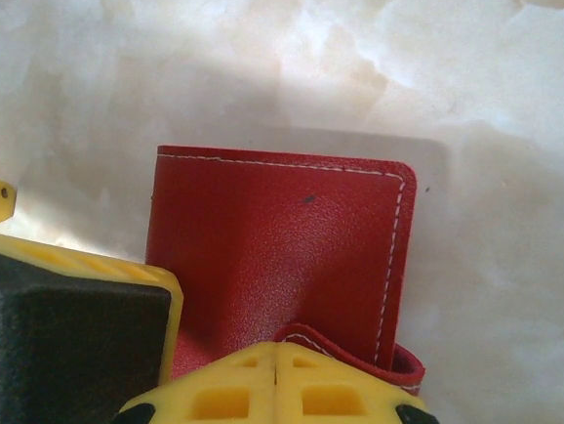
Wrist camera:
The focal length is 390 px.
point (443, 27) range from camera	98 mm.
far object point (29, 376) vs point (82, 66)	Point (82, 66).
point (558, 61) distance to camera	89 mm.
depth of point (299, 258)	98 mm.
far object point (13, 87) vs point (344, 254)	Point (13, 87).
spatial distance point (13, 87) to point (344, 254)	156 mm.
